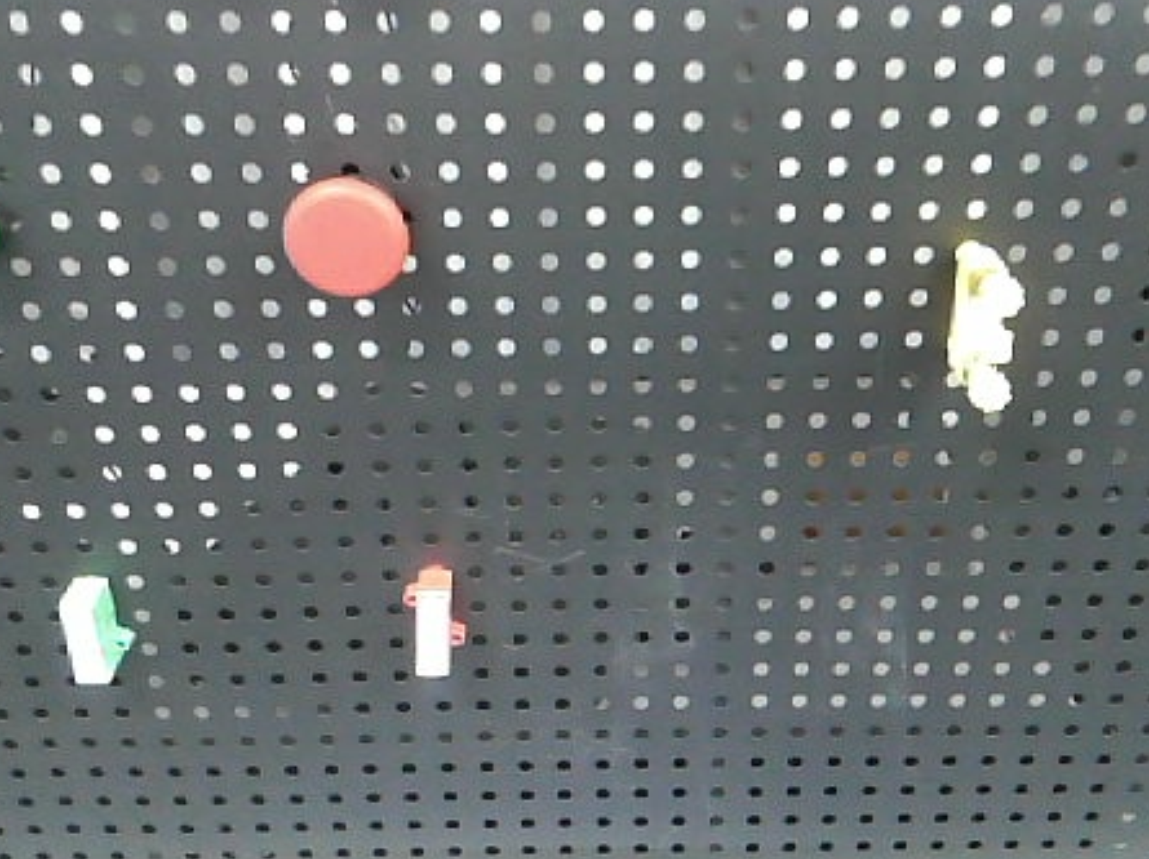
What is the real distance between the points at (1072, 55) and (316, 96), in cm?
23.9
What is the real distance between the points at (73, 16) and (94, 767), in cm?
30.4
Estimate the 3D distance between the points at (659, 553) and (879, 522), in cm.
8.3
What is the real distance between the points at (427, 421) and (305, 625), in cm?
10.2
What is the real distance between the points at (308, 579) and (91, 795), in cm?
15.1
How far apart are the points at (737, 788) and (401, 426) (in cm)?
21.3
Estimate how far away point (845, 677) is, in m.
0.504
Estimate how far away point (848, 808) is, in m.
0.537
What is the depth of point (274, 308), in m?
0.428
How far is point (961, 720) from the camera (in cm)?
51.7
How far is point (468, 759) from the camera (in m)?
0.521
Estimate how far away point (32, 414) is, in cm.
44.9
